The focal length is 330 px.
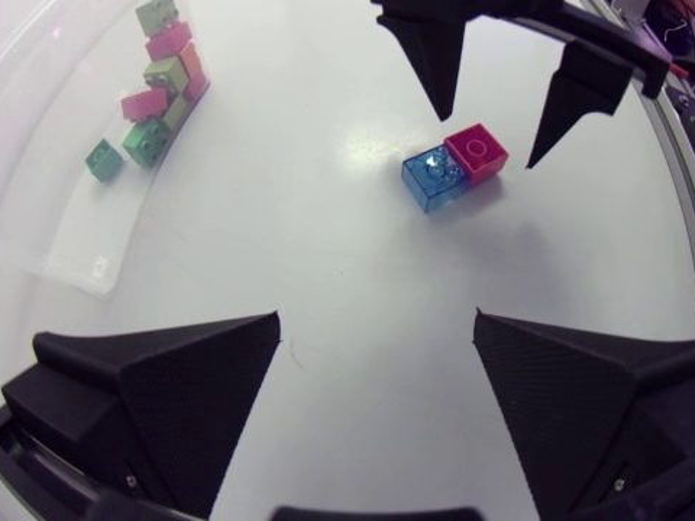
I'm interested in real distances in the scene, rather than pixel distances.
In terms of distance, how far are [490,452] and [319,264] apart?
0.506 ft

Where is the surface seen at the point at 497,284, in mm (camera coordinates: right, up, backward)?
(90, -16, -184)

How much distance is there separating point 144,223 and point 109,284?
0.06 meters

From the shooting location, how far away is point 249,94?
0.26 m

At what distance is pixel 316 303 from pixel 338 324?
1.8 cm

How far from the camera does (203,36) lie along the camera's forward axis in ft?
1.05

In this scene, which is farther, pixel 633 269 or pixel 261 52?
pixel 261 52

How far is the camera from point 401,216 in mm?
206

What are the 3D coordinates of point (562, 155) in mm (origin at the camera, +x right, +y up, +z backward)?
(168, 80, -207)

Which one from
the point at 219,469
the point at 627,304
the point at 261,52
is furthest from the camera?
the point at 261,52

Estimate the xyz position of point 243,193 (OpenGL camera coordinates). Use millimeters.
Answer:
(-75, 47, -226)

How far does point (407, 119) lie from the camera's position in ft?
0.76

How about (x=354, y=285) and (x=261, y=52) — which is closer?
(x=354, y=285)

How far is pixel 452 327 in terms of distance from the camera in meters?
0.18

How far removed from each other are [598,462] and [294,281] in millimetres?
181

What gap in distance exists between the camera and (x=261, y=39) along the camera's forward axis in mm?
294

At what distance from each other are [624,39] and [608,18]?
13.32 inches

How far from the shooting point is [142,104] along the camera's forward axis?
0.650 feet

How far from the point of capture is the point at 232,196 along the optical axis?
0.23 meters

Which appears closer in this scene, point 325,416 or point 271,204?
point 325,416

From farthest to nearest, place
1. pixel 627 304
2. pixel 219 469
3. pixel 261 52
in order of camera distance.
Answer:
pixel 261 52 → pixel 627 304 → pixel 219 469

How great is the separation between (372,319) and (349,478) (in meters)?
0.10

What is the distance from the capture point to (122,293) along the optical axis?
213 millimetres
